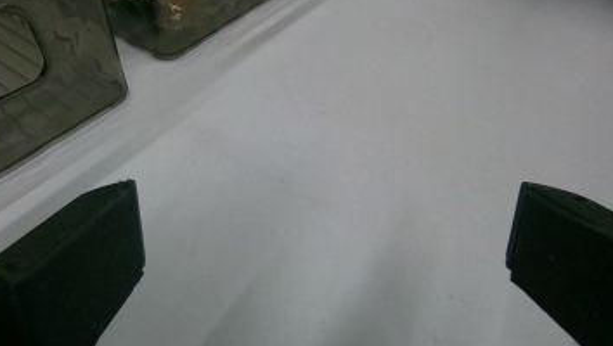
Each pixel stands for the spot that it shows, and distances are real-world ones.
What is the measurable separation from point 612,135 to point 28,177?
0.984 ft

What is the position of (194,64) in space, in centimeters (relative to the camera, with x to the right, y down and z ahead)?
(-6.4, -6.2, 21.3)

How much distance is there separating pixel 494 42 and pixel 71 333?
11.74 inches

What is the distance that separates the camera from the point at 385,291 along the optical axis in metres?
0.143

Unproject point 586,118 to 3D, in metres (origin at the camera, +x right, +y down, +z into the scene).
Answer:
(0.166, -0.033, 0.228)

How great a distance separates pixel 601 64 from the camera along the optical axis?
0.270m

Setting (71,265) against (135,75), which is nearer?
(71,265)

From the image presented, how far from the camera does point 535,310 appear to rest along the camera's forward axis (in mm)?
146

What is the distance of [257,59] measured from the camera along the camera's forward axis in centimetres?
22.3

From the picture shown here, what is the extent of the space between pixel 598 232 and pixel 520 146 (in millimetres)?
153

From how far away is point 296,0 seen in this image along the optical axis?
275 millimetres

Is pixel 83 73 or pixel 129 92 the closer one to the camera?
pixel 83 73

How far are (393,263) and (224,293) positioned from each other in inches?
2.62

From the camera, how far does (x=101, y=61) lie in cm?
16.3

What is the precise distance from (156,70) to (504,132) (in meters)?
0.196

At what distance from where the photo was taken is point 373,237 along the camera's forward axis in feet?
0.515

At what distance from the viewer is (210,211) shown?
0.505 feet

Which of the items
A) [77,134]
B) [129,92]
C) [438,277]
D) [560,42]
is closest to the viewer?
[438,277]

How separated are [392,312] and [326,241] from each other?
36mm

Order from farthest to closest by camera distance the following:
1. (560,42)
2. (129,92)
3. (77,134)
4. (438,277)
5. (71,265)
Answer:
(560,42) > (129,92) > (77,134) > (438,277) > (71,265)

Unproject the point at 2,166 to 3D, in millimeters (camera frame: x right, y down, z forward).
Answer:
(-125, -3, 148)

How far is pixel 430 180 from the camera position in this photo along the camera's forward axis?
181 mm

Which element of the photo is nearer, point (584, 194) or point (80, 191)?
point (80, 191)
